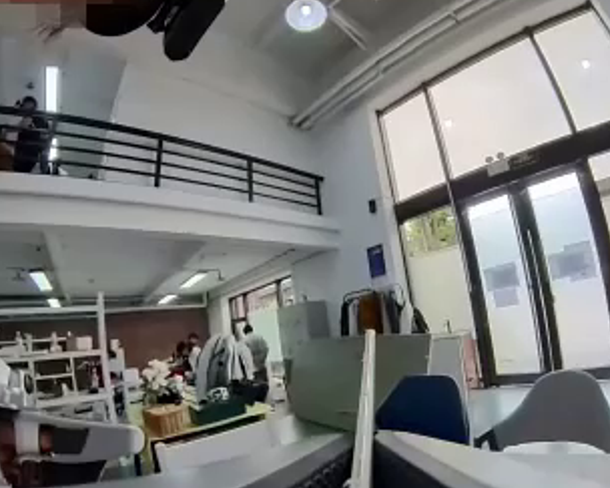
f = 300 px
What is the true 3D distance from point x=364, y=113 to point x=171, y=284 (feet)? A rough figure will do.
16

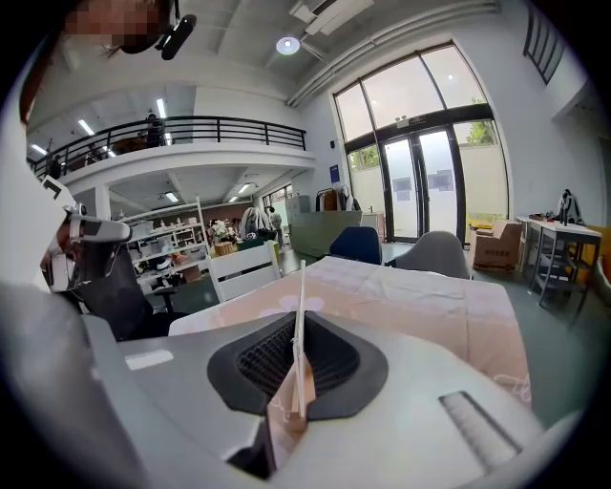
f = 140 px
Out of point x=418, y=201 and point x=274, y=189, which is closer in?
point x=418, y=201

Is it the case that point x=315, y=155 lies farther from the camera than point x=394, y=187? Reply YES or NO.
YES

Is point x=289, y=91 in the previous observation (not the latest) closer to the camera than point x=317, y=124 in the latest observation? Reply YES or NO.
NO

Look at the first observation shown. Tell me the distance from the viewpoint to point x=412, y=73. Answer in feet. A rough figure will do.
13

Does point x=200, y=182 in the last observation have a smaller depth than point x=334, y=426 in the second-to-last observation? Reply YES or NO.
NO

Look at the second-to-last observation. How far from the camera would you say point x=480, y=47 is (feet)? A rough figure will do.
11

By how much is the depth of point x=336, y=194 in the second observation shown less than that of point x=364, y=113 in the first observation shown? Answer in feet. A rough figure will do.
4

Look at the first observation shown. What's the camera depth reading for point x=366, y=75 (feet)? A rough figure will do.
15

